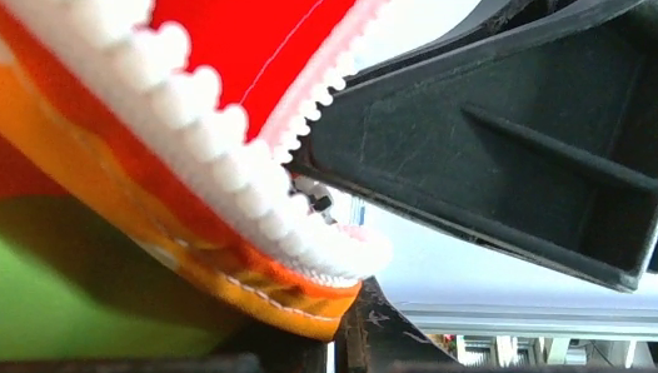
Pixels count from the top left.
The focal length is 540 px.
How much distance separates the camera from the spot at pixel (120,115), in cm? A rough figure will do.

It's about 6 centimetres away.

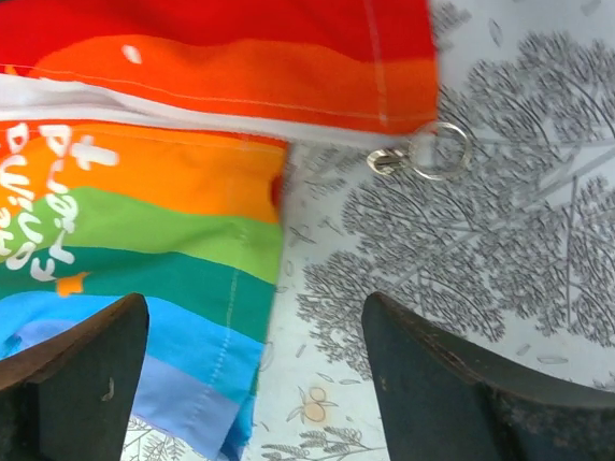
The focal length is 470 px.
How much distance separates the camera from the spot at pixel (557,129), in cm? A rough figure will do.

It's about 16 centimetres away.

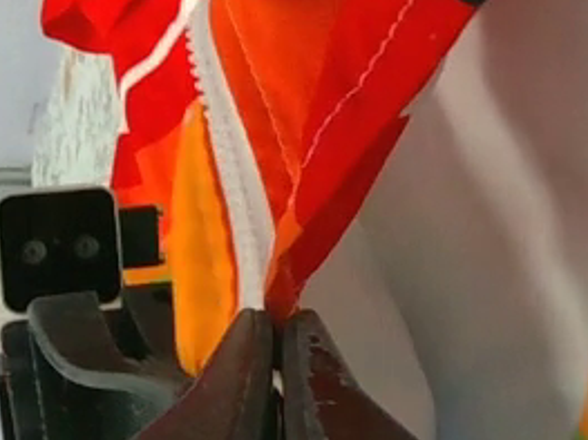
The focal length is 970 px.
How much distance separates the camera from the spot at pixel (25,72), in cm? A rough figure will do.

It's about 92 centimetres away.

